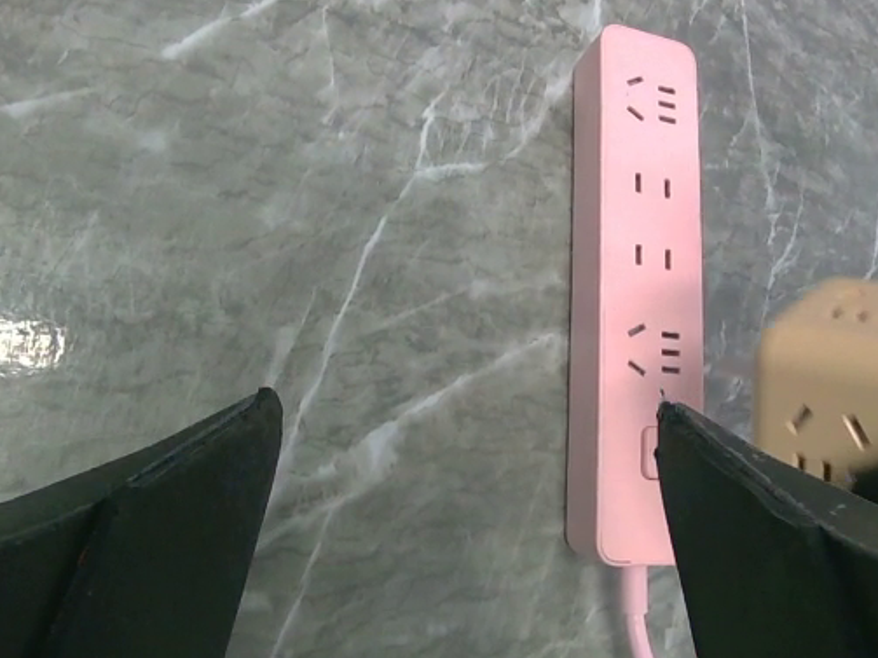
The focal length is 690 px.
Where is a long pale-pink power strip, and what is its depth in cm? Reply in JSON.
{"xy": [637, 327], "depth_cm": 24.6}
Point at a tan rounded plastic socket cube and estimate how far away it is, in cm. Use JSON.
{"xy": [877, 372], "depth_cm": 15.4}
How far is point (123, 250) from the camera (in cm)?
18.0
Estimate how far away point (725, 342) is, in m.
0.317
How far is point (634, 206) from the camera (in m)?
0.255
